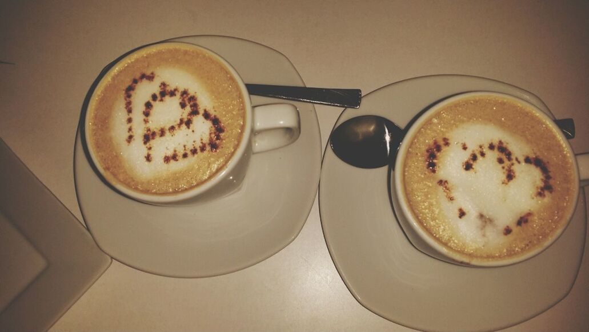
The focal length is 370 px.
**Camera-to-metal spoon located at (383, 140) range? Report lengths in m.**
0.218 metres

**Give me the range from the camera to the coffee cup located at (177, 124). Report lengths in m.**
0.199 metres

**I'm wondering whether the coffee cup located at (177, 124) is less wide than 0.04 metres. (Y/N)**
N

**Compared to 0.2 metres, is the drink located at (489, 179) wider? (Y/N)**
N

